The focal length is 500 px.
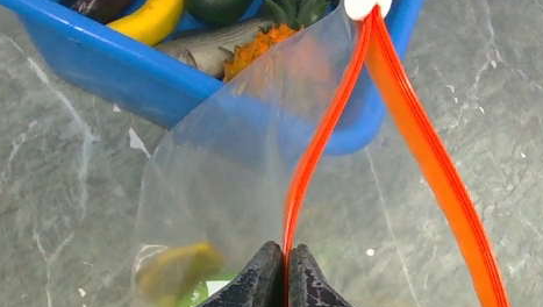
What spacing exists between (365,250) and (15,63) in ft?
1.150

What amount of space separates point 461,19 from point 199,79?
0.408m

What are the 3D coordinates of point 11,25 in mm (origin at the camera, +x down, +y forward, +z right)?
(-116, 480, -236)

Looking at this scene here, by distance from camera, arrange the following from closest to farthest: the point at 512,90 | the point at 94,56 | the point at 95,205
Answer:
1. the point at 94,56
2. the point at 95,205
3. the point at 512,90

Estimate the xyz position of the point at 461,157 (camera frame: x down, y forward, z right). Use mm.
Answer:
(4, 513, 198)

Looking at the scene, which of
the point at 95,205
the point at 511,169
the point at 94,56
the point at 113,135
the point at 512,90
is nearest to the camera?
the point at 94,56

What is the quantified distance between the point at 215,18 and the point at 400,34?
0.594ft

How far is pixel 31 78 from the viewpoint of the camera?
0.458m

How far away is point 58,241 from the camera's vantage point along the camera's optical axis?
15.53 inches

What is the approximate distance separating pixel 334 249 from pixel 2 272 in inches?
10.23

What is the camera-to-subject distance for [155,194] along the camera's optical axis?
405 mm

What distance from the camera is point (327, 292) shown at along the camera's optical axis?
100 millimetres

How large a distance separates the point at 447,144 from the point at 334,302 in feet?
1.504

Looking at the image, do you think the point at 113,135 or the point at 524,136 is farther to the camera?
the point at 524,136

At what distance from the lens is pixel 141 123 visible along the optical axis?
18.01 inches

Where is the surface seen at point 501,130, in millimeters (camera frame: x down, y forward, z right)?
(-25, 541, 254)

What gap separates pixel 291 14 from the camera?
48.6 cm

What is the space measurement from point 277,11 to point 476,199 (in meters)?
0.270

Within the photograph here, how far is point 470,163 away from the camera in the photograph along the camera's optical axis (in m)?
0.511

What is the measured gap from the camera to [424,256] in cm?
44.9

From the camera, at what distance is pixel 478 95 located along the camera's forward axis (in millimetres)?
559

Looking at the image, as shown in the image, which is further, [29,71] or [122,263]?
[29,71]

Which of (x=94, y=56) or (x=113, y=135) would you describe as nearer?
(x=94, y=56)
